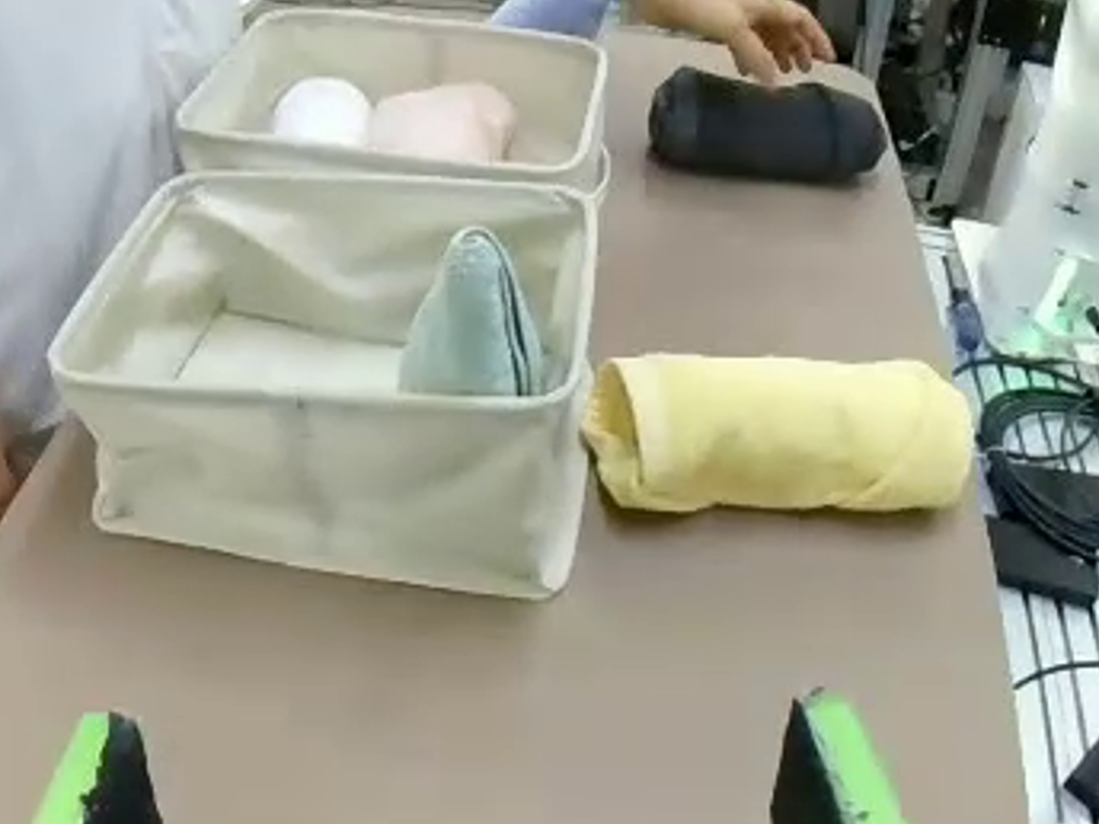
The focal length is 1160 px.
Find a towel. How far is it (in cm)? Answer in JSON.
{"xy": [691, 432], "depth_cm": 64.1}
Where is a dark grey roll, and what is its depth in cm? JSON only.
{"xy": [806, 135], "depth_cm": 94.4}
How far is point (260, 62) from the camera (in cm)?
88.2
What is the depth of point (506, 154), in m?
0.927
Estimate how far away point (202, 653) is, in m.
0.596
